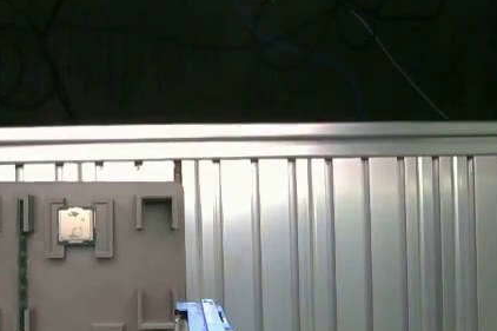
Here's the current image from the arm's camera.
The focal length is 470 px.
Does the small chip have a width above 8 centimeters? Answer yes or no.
no
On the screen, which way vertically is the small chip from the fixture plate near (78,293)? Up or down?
up
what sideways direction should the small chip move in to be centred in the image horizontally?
right
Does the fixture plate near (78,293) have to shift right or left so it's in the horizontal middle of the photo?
right
